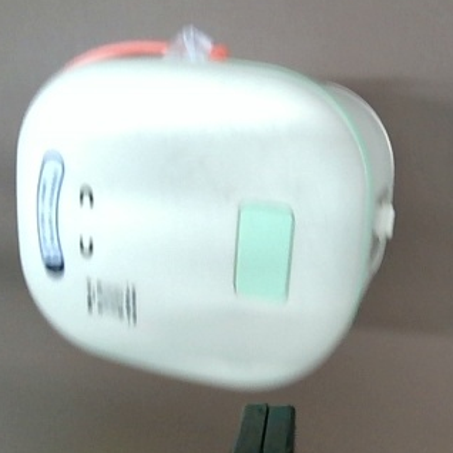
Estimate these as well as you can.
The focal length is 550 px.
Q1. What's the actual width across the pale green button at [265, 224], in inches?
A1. 1.0 inches

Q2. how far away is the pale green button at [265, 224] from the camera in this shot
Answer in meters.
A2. 0.247 meters

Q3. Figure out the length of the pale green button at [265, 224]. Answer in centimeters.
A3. 4.5 centimeters

